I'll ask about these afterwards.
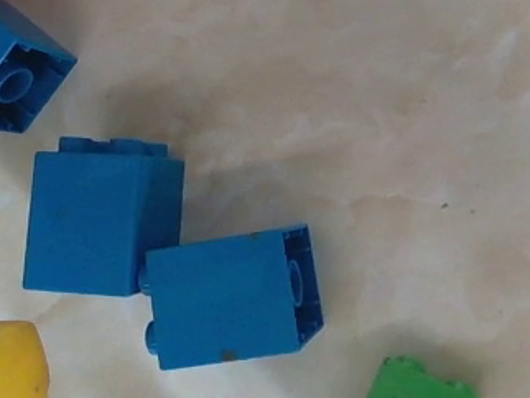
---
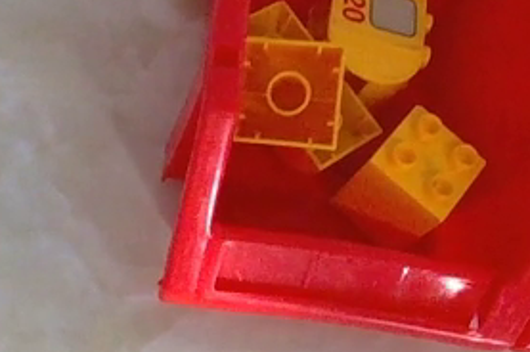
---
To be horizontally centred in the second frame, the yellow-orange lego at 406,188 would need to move left.
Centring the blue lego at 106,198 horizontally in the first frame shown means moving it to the right.
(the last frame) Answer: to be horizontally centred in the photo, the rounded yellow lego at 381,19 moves left.
